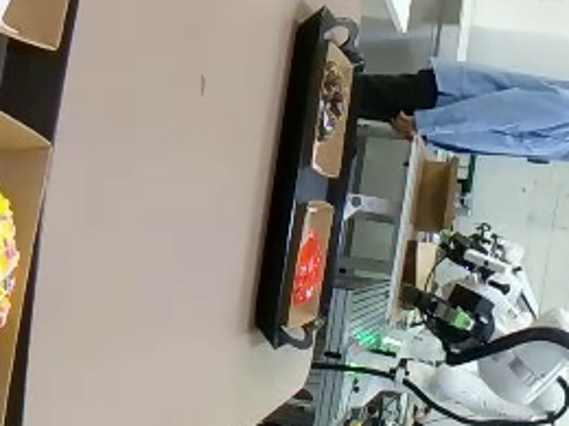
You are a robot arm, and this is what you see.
Operator: Point (101, 112) and point (204, 223): how much farther off is the second one, in millimetres? Digits only.
Robot: 212
Operator: Range to point (349, 313), in millimetres? Digits only.
Robot: 2708
Operator: How far into the scene is point (66, 22), counting from the camera, in millimetres? Digits only.
Robot: 385
Operator: Can you estimate how far point (204, 223) is from point (60, 90), in millimetres? Digits only.
Robot: 331
Operator: Any idea how far point (101, 112) is from point (66, 22), in millimetres? Digits only.
Robot: 118
Operator: So which is further, point (320, 145) or point (195, 129)?
Robot: point (320, 145)
Operator: At what distance from the camera does point (60, 90) appear, in millimetres? Digits only.
Robot: 390
Operator: How far is point (320, 145) away from point (195, 129), in millimetres? Digits only.
Robot: 291
